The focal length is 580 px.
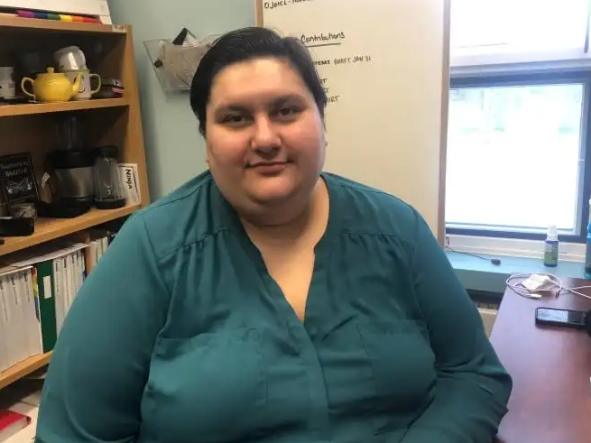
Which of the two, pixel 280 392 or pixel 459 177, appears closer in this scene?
pixel 280 392

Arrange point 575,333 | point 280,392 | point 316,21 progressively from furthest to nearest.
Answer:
1. point 316,21
2. point 575,333
3. point 280,392

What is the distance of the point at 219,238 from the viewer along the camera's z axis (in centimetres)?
104

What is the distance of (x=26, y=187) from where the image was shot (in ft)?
6.60

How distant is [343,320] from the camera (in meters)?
1.01

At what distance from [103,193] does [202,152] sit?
40 centimetres

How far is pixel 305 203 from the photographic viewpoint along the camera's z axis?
1.09 m

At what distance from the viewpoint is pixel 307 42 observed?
6.12 ft

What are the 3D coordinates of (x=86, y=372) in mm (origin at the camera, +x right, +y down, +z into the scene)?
(-336, 242, 924)

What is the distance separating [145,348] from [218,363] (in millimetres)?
130

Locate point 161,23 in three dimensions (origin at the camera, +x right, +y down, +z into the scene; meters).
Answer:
(-0.51, -0.75, 2.18)

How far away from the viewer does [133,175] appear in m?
2.15

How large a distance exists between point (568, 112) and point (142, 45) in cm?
156

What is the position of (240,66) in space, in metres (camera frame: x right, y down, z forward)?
(-0.10, -0.27, 1.00)

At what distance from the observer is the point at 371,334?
3.31 ft

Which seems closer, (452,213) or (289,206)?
(289,206)

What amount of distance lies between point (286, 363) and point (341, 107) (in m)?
1.10

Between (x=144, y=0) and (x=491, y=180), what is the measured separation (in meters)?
1.45

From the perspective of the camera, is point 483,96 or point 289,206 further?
point 483,96

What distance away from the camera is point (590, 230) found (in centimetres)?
172

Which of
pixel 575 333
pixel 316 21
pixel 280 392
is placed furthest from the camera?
pixel 316 21

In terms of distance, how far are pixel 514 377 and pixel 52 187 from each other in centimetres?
170

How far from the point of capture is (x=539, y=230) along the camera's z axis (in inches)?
79.7
